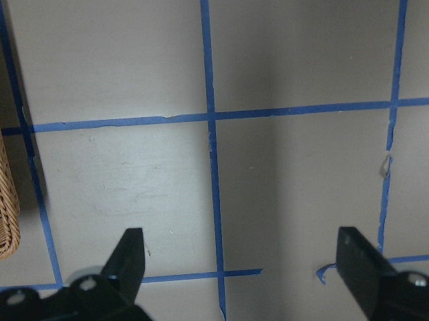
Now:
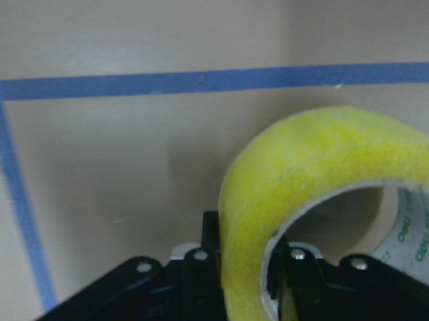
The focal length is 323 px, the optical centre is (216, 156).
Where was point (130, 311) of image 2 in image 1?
on the gripper
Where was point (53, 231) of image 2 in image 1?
[194, 168]
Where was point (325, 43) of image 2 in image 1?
[314, 83]
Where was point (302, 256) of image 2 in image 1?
on the gripper
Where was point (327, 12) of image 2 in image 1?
[315, 71]
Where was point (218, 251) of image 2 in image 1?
on the gripper
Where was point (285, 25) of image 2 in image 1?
[298, 77]
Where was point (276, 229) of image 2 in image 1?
moved
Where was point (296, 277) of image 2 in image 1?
on the gripper
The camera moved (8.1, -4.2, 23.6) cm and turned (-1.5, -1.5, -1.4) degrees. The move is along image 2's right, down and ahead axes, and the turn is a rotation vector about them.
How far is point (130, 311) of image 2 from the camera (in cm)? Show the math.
Same point in image 1: it moves with the camera, so can't triangulate
Depth ≈ 9.6 cm
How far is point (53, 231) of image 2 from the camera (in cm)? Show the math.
Same point in image 1: (194, 168)
Lens distortion: small
Corrected for the turn = (194, 168) rotated by (1.5, 1.5, 1.4) degrees = (202, 159)
Shift in x = 202 - 53 = 149 px
Pixels from centre = 202 - 216 = -14 px
Depth = (focal length * move right - pixels from centre * move ahead) / shift = (323 * 8.1 - (-14) * 23.6) / 149 = (2616.3 - (-330.4)) / 149 = 2946.7 / 149 = 19.8 cm
